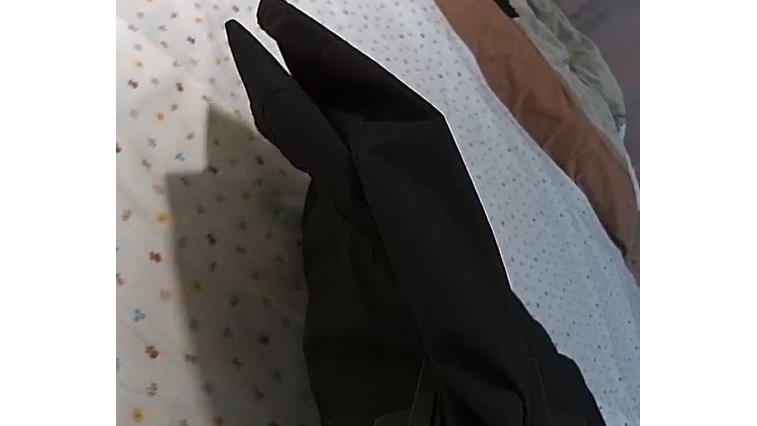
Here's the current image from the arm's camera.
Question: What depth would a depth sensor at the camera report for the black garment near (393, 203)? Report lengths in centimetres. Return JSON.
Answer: {"answer_cm": 11.8}

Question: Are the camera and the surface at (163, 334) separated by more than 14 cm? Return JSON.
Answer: {"answer": true}

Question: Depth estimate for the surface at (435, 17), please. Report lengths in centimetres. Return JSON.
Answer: {"answer_cm": 70.7}

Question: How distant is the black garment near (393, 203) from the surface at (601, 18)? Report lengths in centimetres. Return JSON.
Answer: {"answer_cm": 160.0}

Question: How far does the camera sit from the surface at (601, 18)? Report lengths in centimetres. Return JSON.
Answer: {"answer_cm": 139.6}

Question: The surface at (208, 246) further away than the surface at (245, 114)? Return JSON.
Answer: {"answer": false}

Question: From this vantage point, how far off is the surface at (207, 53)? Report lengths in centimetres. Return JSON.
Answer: {"answer_cm": 35.7}

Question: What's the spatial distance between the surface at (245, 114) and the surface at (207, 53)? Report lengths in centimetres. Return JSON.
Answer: {"answer_cm": 6.2}

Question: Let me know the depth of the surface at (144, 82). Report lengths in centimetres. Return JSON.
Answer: {"answer_cm": 29.4}

